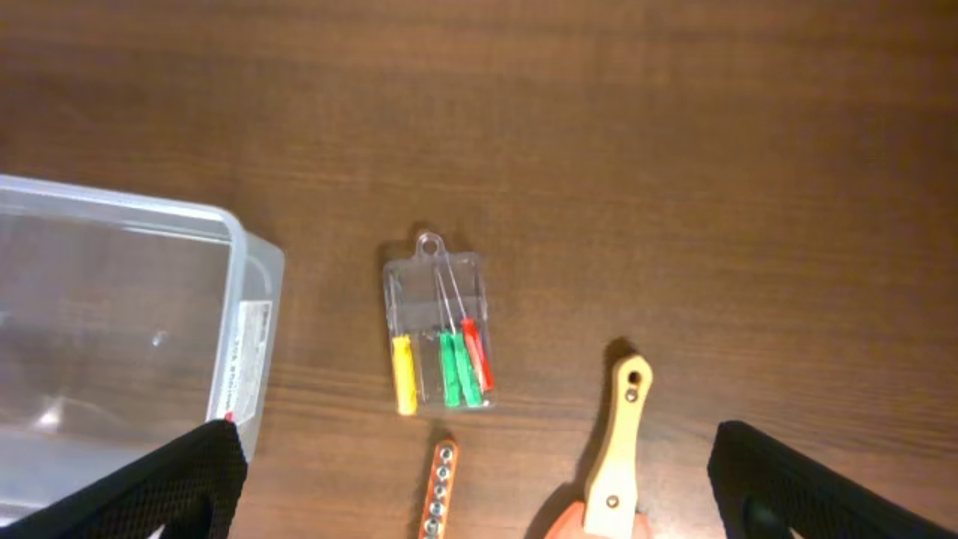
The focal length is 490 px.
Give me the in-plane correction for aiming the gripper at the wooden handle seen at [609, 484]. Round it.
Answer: right: 10 cm; down: 21 cm
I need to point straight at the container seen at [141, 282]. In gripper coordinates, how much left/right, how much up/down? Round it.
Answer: left: 26 cm; down: 9 cm
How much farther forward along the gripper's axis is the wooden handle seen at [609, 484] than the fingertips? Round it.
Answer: 18 cm
